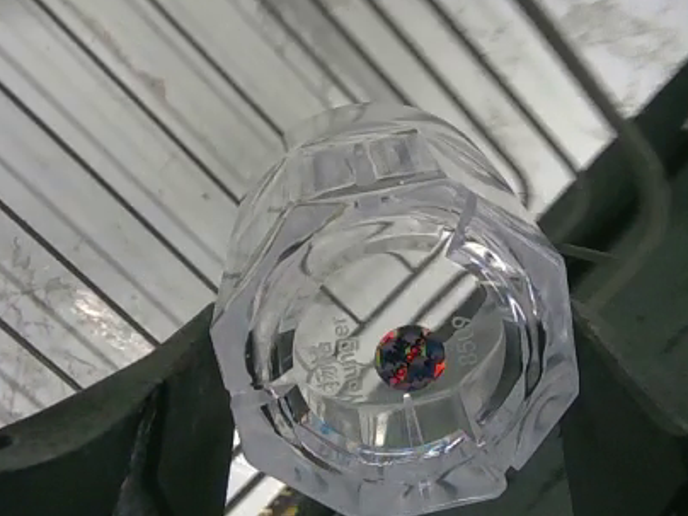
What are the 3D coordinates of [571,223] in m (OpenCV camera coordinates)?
(0.108, -0.016, 0.307)

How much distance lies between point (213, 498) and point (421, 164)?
2.93 inches

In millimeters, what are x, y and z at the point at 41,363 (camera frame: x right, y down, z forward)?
(-119, 42, 278)

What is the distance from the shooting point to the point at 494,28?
0.953 ft

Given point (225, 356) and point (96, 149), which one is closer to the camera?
point (225, 356)

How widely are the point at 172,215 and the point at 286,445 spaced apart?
176 mm

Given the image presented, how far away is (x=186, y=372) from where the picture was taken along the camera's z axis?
0.106 metres

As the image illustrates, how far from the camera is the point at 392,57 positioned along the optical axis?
285mm

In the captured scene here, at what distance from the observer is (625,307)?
1.027 feet

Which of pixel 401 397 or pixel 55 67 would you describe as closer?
pixel 401 397

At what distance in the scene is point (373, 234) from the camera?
0.123 meters

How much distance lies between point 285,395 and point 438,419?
2.9cm

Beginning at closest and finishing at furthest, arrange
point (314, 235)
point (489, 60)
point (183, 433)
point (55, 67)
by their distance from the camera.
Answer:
point (183, 433) < point (314, 235) < point (55, 67) < point (489, 60)

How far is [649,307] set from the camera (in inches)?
12.39

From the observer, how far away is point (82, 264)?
0.907ft

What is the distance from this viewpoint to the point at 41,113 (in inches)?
10.54

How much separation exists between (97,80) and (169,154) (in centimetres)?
3.8
